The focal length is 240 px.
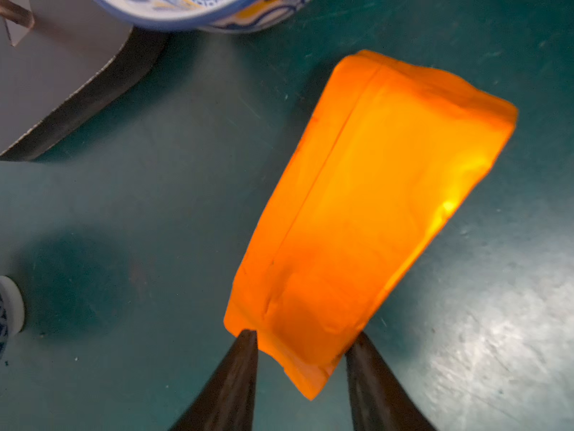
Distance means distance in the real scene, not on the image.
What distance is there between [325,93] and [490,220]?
0.076 meters

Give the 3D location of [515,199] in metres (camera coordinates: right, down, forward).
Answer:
(0.083, -0.005, 0.081)

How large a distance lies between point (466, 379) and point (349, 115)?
109 mm

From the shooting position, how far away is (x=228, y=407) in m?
0.063

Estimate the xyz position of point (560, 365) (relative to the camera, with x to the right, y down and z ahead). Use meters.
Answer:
(0.101, 0.052, 0.082)

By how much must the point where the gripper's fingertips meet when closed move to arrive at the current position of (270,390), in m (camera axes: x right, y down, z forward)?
(-0.016, 0.040, 0.037)

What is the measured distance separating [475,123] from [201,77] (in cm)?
12.3

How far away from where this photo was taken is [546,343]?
3.26 inches

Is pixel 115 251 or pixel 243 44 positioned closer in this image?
pixel 243 44

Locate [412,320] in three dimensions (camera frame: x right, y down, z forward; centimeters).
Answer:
(5.4, 4.2, 10.0)

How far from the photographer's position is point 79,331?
18.9 centimetres

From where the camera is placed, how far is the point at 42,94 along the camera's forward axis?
0.456ft

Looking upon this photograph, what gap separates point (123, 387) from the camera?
0.585 ft

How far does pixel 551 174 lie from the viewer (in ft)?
0.252

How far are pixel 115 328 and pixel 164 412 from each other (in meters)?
0.061

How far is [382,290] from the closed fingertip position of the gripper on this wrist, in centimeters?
4.1

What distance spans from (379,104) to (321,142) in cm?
2.1

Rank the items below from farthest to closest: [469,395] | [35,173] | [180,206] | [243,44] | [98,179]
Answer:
[35,173], [98,179], [180,206], [243,44], [469,395]

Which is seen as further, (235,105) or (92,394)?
(92,394)

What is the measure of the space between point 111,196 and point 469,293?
0.200m

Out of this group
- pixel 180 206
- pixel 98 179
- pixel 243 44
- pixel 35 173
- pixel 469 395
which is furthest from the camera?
pixel 35 173

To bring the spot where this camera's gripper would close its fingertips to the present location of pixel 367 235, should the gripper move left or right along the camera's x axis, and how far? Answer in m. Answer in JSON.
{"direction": "right", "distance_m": 0.018}

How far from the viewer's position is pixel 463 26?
8.1cm

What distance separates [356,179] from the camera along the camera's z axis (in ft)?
0.247

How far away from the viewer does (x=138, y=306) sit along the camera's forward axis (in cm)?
16.4

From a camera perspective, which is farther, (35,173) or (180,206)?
(35,173)

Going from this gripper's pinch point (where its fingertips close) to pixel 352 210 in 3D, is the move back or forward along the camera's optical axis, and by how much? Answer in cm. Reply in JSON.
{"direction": "back", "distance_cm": 1.9}
